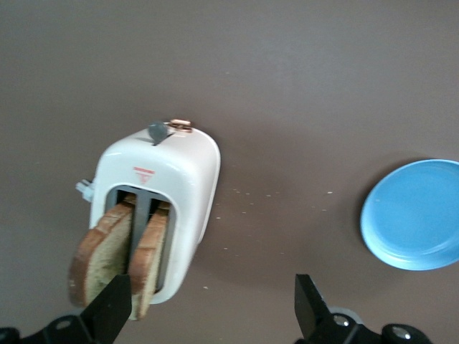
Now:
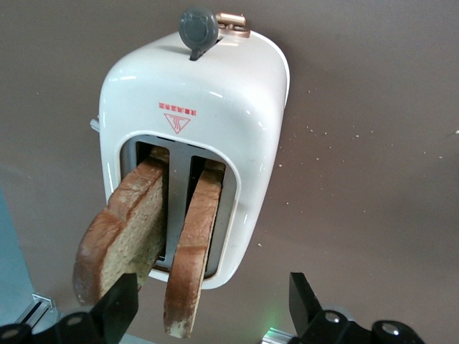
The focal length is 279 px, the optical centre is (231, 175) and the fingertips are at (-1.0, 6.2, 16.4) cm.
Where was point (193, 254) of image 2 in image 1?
[146, 250]
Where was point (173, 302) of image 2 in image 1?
[132, 279]
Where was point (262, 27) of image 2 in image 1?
[202, 127]
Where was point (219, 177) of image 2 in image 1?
[167, 213]
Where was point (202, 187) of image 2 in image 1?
[155, 217]
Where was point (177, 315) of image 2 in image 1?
[134, 289]
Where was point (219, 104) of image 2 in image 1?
[167, 168]
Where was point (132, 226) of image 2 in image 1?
[110, 240]
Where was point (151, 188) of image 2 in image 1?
[124, 218]
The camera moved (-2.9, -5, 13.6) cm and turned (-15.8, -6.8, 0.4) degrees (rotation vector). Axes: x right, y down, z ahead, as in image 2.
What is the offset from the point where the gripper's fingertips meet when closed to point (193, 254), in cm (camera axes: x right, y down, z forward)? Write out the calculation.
Match in image 1: (146, 250)
Lens distortion: small
Without the rotation = (146, 250) rotated by (15.8, 6.8, -0.4) degrees = (184, 171)
Shift in y = 171 - 254 = -83 px
Pixels from centre = 171 - 175 = -4 px
Depth = (focal length * move down - pixels from centre * move ahead) / shift = (279 * (-5) - (-4) * 13.6) / (-83) = (-1395 - (-54.4)) / (-83) = -1340.6 / (-83) = 16.2 cm
Right of the camera = (x - centre x) * depth / focal length = (193 - 231) * 16.2 / 279 = -2.2 cm
Down from the camera = (y - centre y) * depth / focal length = (254 - 175) * 16.2 / 279 = 4.6 cm
From the fingertips = (right, down, depth) - fingertips = (-2.2, 4.6, 16.2) - (-1.0, 6.2, 16.4) = (-1.2, -1.6, -0.2) cm
Between the fingers? maybe
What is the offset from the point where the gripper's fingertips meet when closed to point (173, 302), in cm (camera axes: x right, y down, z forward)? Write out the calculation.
Match in image 1: (132, 279)
Lens distortion: small
Without the rotation = (132, 279) rotated by (15.8, 6.8, -0.4) degrees = (173, 196)
Shift in y = 196 - 302 = -106 px
Pixels from centre = 196 - 175 = 21 px
Depth = (focal length * move down - pixels from centre * move ahead) / shift = (279 * (-5) - 21 * 13.6) / (-106) = (-1395 - 285.6) / (-106) = -1680.6 / (-106) = 15.9 cm
Right of the camera = (x - centre x) * depth / focal length = (173 - 231) * 15.9 / 279 = -3.3 cm
Down from the camera = (y - centre y) * depth / focal length = (302 - 175) * 15.9 / 279 = 7.2 cm
From the fingertips = (right, down, depth) - fingertips = (-3.3, 7.2, 15.9) - (-1.0, 6.2, 16.4) = (-2.3, 1.0, -0.5) cm
Between the fingers? maybe
